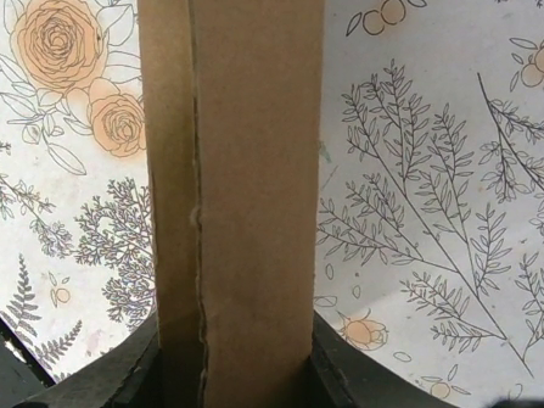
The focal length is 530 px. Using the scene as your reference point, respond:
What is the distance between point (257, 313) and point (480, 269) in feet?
0.533

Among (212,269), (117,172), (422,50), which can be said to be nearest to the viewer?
(212,269)

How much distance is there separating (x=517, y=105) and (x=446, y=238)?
0.059 m

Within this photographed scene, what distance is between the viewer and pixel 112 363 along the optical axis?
3.58 inches

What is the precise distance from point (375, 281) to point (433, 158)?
0.059 meters

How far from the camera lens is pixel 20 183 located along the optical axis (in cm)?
23.6

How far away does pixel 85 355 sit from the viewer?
0.847 ft

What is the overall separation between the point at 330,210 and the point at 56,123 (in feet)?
0.411

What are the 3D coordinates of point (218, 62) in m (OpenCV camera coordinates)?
(-0.009, -0.023, 0.089)

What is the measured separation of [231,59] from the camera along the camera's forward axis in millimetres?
90

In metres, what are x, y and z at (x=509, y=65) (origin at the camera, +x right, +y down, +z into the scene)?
(0.089, -0.052, 0.209)

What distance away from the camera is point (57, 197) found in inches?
9.33

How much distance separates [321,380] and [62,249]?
191mm

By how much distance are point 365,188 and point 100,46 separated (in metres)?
0.125

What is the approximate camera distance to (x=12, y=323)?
25.6cm

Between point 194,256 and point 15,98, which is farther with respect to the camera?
point 15,98

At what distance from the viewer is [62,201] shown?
23.7cm

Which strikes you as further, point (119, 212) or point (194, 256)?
point (119, 212)

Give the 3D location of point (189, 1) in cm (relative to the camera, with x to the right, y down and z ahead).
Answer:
(-1.4, -3.3, 8.7)

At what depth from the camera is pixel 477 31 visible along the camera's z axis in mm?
207

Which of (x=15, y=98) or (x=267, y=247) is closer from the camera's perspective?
(x=267, y=247)

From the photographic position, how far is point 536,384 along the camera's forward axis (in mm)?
243

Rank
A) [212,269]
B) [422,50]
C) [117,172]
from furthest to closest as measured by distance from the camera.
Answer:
[117,172]
[422,50]
[212,269]
